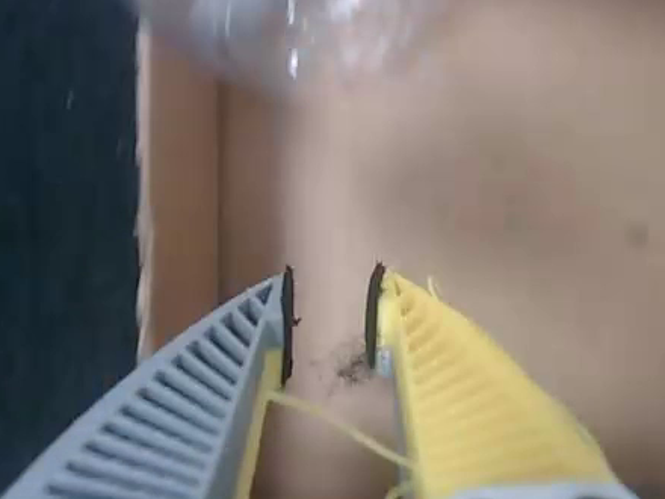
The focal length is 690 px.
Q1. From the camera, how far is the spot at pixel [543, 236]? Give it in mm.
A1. About 161 mm.

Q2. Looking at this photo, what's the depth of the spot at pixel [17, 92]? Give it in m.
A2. Somewhere near 0.162 m.

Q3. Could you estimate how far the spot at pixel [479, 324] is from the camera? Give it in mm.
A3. Depth: 166 mm.

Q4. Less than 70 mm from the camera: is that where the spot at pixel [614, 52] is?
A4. No.

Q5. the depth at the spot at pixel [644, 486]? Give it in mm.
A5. Looks like 169 mm.

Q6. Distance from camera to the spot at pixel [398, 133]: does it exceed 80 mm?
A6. Yes.

